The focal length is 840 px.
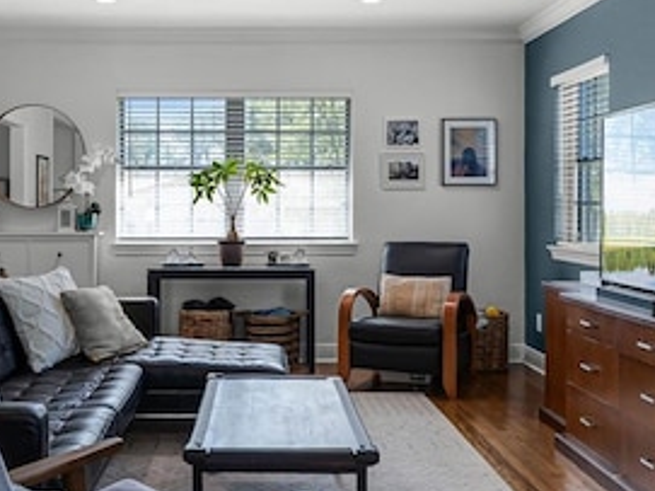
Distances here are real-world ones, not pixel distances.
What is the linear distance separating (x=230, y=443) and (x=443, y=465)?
1.40m

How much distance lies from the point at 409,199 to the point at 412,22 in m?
1.38

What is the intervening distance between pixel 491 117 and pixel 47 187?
3563 mm

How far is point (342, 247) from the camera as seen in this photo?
669cm

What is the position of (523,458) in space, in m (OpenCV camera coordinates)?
(0.93, 1.02, 4.16)

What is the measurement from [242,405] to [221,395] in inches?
7.1

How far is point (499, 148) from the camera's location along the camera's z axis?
672 cm

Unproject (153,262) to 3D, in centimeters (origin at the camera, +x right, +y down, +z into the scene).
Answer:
(-138, 13, 654)

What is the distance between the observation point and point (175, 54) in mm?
6506

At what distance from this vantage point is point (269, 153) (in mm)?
6678

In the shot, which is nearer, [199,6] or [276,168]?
[199,6]

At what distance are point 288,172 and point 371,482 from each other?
135 inches

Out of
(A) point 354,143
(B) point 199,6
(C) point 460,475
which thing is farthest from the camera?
(A) point 354,143

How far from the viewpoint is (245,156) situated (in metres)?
6.66

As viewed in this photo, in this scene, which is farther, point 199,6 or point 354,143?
point 354,143

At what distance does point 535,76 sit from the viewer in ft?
21.2

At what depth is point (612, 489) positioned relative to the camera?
366cm

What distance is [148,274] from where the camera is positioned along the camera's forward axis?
20.3ft

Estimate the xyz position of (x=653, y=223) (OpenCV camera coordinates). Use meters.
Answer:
(1.37, -0.10, 3.65)

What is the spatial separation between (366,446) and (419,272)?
3.35 m

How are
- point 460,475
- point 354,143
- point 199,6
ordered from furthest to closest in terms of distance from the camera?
point 354,143
point 199,6
point 460,475

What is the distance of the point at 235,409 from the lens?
3.43 meters
